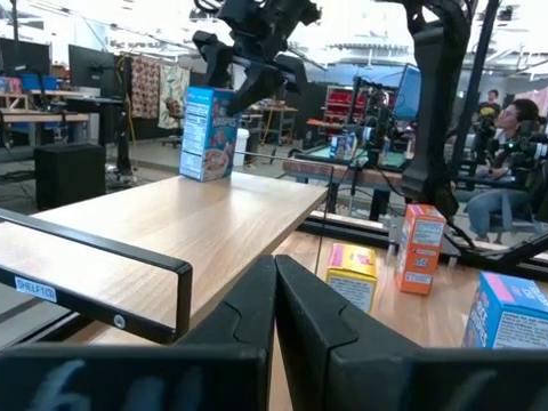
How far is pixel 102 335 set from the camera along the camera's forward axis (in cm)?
38.6

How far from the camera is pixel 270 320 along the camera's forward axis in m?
0.067

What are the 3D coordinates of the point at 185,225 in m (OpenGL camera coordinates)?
(-0.078, -0.017, -0.318)

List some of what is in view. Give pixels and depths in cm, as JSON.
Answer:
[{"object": "shelf", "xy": [162, 223], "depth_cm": 31.8}]

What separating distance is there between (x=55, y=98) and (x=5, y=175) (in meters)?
0.860

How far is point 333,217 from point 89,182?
9.894 ft

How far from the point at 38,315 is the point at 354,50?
12.405ft

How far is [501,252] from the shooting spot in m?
0.714

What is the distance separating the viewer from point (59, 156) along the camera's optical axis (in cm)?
295.5

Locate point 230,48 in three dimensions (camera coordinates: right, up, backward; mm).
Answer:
(-62, 219, -513)

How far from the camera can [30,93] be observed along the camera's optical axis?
314.3 cm

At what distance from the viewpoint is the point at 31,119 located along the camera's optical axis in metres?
3.003

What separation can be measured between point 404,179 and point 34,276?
655mm

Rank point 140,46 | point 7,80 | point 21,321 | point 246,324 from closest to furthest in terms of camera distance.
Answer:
1. point 246,324
2. point 21,321
3. point 7,80
4. point 140,46

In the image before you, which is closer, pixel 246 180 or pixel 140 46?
pixel 246 180

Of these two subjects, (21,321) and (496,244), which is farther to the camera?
(21,321)

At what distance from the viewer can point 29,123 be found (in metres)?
3.420

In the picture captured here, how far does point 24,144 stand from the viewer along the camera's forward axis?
343.6cm
